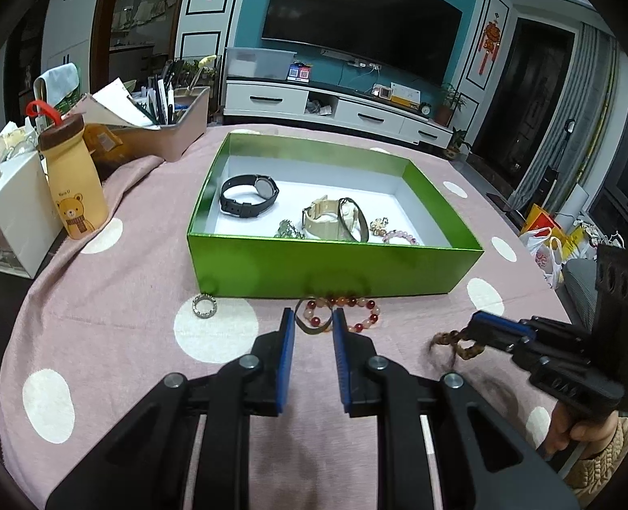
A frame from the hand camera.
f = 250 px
<question>Need depth of the spot at (451, 290) from the camera.</question>
<answer>0.26 m.</answer>
<question>distance from camera to the spot at (261, 104)?</question>
<answer>1.53 m.</answer>
<question>What's the range from the camera to the spot at (492, 139)?</question>
<answer>2.20 m.</answer>
<question>Does the camera see the spot at (348, 333) from a shorter distance than the spot at (304, 446)?</question>
<answer>Yes.</answer>
<question>Is the spot at (447, 87) more distant from the camera than 3 m?</question>
<answer>No.</answer>
